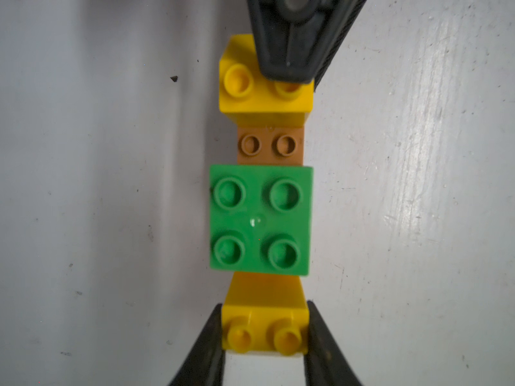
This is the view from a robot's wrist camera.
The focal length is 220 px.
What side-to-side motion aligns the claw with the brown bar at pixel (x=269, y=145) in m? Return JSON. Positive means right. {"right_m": 0.003}
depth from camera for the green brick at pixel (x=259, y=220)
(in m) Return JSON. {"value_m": 0.081}
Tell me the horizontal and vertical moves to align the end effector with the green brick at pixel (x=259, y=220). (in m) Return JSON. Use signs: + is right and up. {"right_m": -0.001, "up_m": 0.042}
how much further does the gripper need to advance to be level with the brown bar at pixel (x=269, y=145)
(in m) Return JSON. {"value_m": 0.023}
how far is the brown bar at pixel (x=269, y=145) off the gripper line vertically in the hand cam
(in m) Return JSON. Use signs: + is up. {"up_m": 0.063}
